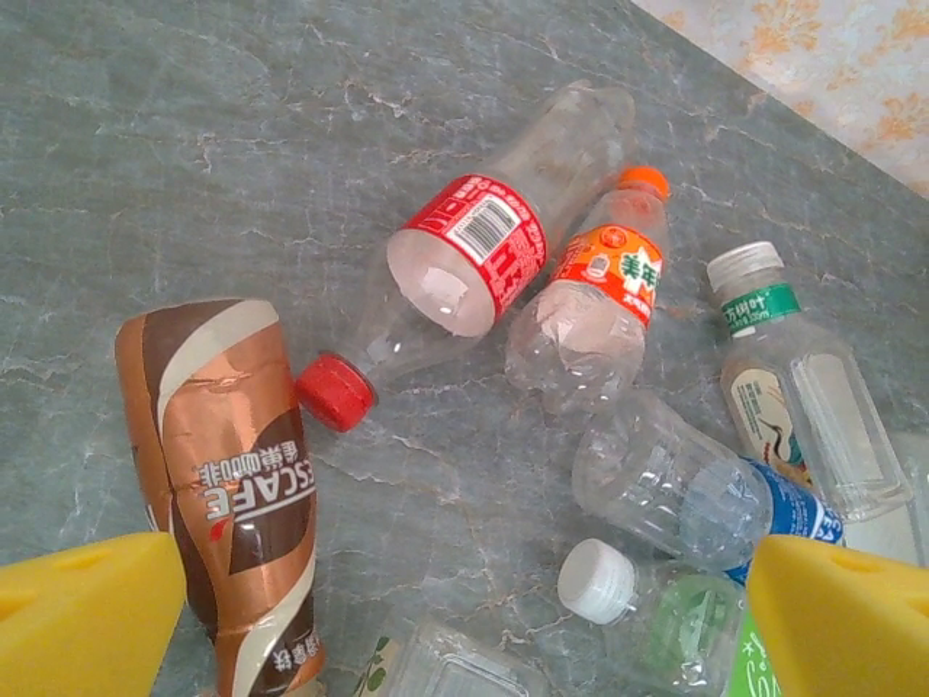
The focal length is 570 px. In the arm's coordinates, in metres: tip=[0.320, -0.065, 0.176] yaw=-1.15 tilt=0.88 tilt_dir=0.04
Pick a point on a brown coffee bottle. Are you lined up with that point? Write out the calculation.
Brown coffee bottle: pixel (225, 465)
Where the gripper would land if it went straight down: (322, 559)
Gap right in the picture ≈ -0.037 m
Gap up in the picture ≈ 0.029 m
Picture right, in the arm's axes = (cos(yaw), sin(yaw)) = (cos(-1.15), sin(-1.15)) = (0.408, -0.913)
Picture up, in the arm's axes = (-sin(yaw), cos(yaw)) = (0.913, 0.408)
Move = gap right × picture right + gap up × picture up = -0.037 × (0.408, -0.913) + 0.029 × (0.913, 0.408) = (0.011, 0.046) m
New position = tip + move = (0.320, -0.065) + (0.011, 0.046) = (0.331, -0.019) m
Distance to move = √(0.011² + 0.046²) = 0.047 m
Lined up (within 0.02 m)? 0.047 ≥ 0.02, so no
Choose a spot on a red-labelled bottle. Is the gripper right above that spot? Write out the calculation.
Red-labelled bottle: pixel (465, 246)
Where the gripper would land if it went straight down: (322, 559)
Gap right in the picture ≈ 0.046 m
Gap up in the picture ≈ 0.123 m
Picture right, in the arm's axes = (cos(yaw), sin(yaw)) = (cos(-1.15), sin(-1.15)) = (0.408, -0.913)
Picture up, in the arm's axes = (-sin(yaw), cos(yaw)) = (0.913, 0.408)
Move = gap right × picture right + gap up × picture up = 0.046 × (0.408, -0.913) + 0.123 × (0.913, 0.408) = (0.131, 0.008) m
New position = tip + move = (0.320, -0.065) + (0.131, 0.008) = (0.451, -0.057) m
Distance to move = √(0.131² + 0.008²) = 0.131 m
Lined up (within 0.02 m)? 0.131 ≥ 0.02, so no
